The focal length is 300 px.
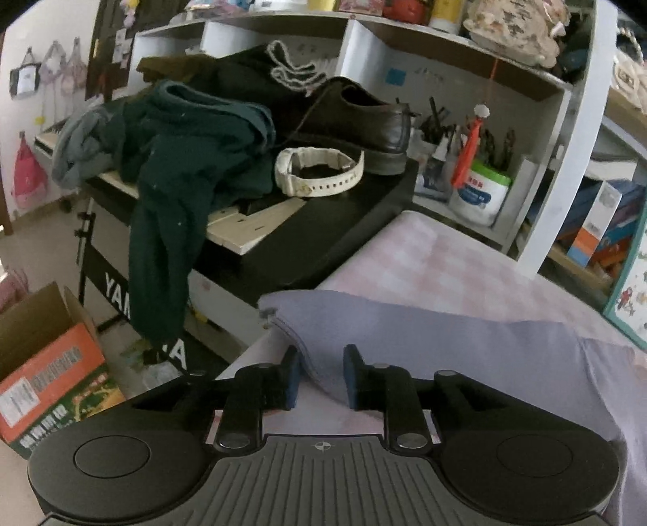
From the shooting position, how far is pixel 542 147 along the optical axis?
384 mm

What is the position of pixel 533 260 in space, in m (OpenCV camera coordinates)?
(0.323, -0.029, 0.386)

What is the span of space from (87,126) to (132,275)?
0.245 meters

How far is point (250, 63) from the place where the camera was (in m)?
0.329

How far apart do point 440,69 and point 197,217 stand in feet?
2.207

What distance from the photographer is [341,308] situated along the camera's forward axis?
0.204 metres

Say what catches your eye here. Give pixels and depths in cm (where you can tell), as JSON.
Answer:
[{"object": "shoe", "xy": [364, 121], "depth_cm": 32.1}, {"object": "white strap", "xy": [319, 173]}, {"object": "black keyboard", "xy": [323, 242], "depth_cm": 25.2}]

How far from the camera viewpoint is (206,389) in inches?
3.25

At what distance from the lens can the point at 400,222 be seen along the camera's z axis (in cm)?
36.8

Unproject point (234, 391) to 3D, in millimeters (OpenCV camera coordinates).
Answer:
(-26, 32, 80)

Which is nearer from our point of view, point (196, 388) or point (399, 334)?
point (196, 388)

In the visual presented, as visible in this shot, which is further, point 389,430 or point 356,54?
point 356,54

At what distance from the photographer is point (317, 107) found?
348mm

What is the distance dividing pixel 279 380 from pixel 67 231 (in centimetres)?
215.3

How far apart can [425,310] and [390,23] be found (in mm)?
498

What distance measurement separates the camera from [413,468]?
50mm

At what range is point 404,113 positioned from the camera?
31.4cm

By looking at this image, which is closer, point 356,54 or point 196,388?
point 196,388
